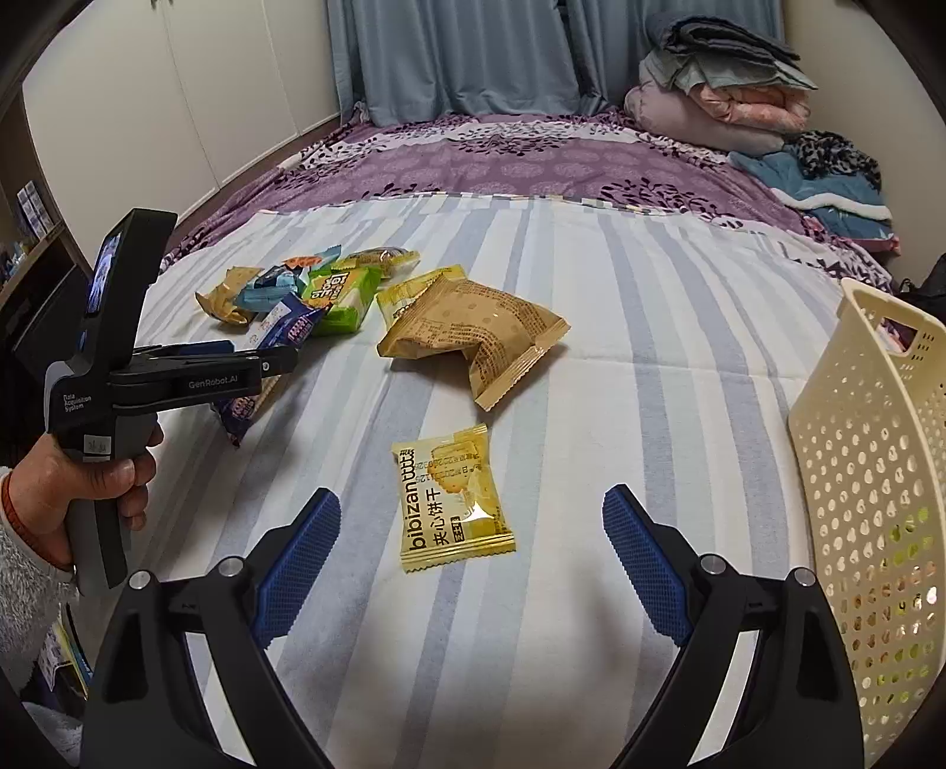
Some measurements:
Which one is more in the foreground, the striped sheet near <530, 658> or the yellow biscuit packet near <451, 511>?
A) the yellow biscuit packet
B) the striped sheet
B) the striped sheet
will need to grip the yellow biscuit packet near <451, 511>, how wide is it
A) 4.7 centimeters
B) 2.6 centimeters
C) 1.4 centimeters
A) 4.7 centimeters
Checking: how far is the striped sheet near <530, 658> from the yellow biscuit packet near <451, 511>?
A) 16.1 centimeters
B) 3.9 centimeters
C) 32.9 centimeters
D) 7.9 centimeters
D) 7.9 centimeters
